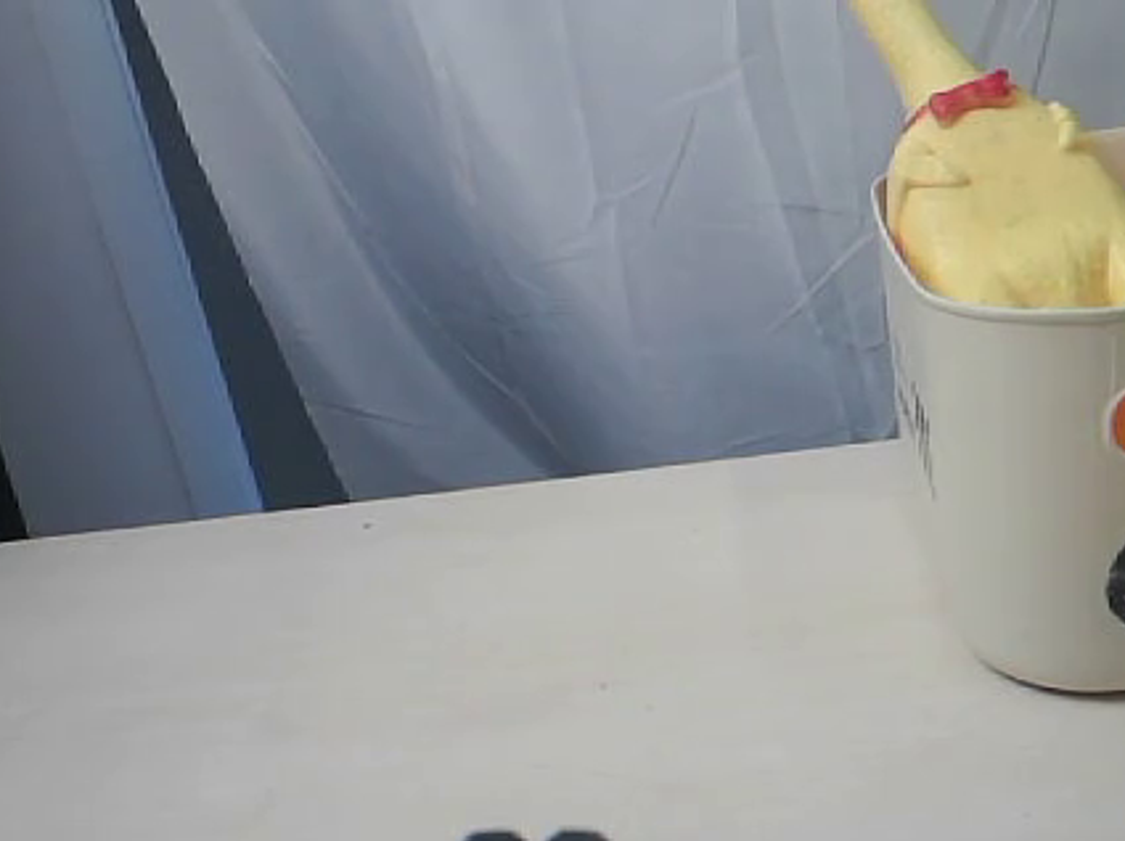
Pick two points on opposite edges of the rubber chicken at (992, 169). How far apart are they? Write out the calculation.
Real size ≈ 7.9 cm
Edges: (898, 241), (1069, 113)
Size in the image = √((1069 - 898)² + (241 - 113)²) = 214 px
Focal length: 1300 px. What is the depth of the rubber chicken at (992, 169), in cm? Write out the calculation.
Depth = focal length · real size / size in the image = 1300 · 7.9 / 214 = 48.0 cm
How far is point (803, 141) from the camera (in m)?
0.759
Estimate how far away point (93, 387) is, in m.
1.151
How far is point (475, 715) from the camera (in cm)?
51.5
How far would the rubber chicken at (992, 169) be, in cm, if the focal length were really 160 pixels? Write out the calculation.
Depth = focal length · real size / size in the image = 160 · 7.9 / 214 = 5.9 cm
